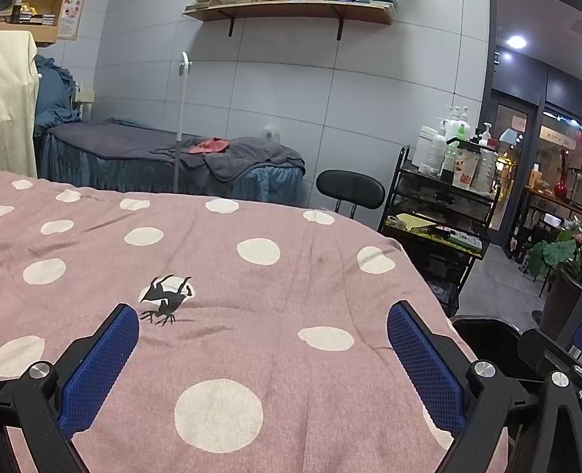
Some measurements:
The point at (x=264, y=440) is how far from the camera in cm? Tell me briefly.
Depth: 18.6 centimeters.
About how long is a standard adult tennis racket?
A standard adult tennis racket is about 69 centimetres (27 inches) long.
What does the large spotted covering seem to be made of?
Soft woven fabric
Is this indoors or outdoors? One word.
Indoors
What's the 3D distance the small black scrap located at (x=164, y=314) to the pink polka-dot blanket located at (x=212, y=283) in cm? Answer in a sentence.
It comes to 9.3 centimeters.
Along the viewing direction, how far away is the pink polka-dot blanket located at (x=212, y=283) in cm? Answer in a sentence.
The depth is 38.3 centimeters.
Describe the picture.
A two-fingered gripper with blue pads reaches over a pink cloth with white spots and a small black item on it, in a room with a draped bed, a stool and a black shelf of bottles.
